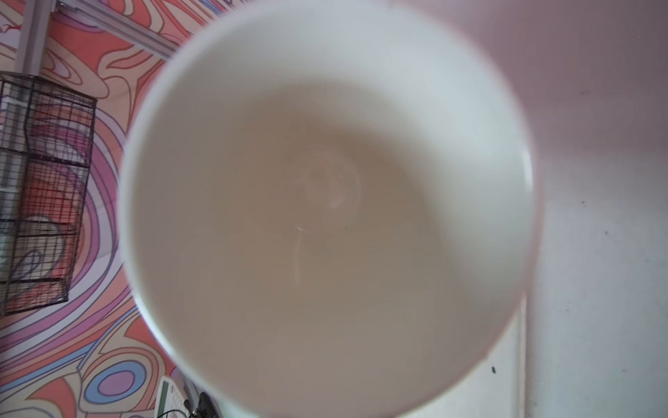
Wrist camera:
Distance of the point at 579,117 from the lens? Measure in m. 0.164 metres
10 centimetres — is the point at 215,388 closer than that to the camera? Yes
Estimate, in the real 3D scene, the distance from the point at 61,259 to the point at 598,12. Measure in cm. 87.7 centimetres
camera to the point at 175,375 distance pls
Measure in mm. 660 millimetres
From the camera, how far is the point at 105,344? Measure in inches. 23.2 inches
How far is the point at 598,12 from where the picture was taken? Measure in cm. 16.5 centimetres
